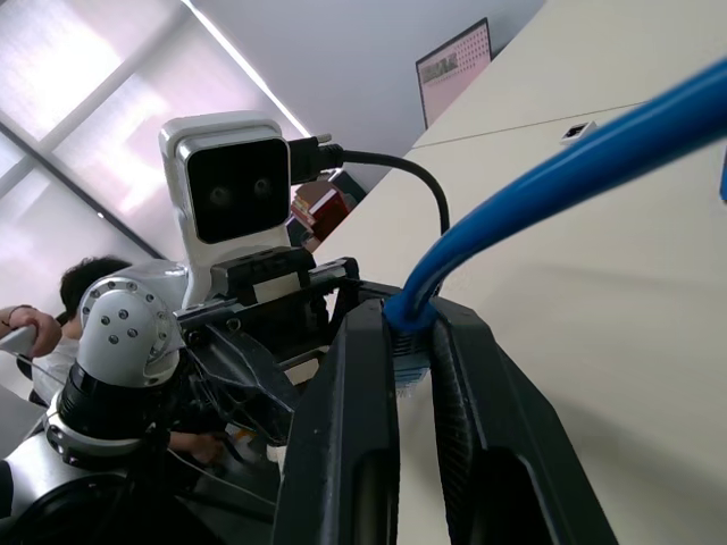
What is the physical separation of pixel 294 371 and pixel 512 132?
14.73 inches

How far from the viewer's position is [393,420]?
0.200 ft

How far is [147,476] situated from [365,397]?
0.29 meters

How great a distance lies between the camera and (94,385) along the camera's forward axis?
255 millimetres

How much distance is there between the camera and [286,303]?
17.3 centimetres

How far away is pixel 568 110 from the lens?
0.40m

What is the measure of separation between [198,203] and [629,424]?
0.603 feet

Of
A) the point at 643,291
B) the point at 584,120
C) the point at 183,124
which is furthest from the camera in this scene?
the point at 584,120

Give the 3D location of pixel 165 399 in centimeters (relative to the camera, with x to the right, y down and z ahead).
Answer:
(-12.2, 7.8, 27.9)

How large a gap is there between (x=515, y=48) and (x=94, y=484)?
697 millimetres

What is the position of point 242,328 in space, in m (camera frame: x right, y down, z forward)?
(-0.043, 0.020, 0.165)

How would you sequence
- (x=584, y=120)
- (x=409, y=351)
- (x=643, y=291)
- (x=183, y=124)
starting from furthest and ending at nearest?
(x=584, y=120) > (x=643, y=291) > (x=183, y=124) > (x=409, y=351)

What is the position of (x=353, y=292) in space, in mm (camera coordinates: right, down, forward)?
(-3, 8, 187)

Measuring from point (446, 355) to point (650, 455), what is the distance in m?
0.14

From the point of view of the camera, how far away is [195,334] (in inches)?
6.61

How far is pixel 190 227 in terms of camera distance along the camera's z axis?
0.17 metres

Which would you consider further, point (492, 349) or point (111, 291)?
point (111, 291)

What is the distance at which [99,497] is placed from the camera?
0.27 m

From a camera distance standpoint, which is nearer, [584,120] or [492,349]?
[492,349]

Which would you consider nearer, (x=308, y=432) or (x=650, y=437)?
(x=308, y=432)

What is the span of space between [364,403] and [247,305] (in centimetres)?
11.1

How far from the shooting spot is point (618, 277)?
228 millimetres

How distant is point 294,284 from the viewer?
17.4 centimetres
